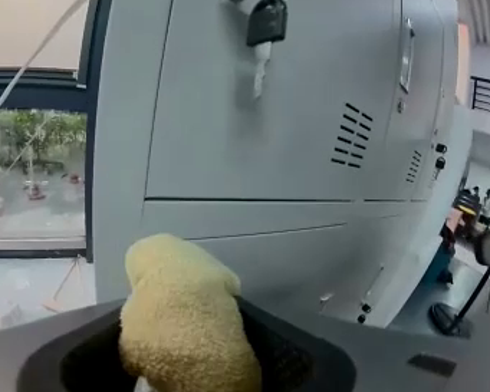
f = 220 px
distance the cloth located at column 186, row 353 to the keyed locker door located at column 279, row 46 (cm) = 17.7
camera range to the spot at column 340, row 276 (cm) = 36.8
3D distance between the spot at column 68, row 205 and the spot at column 202, row 336 (cm) = 100.3
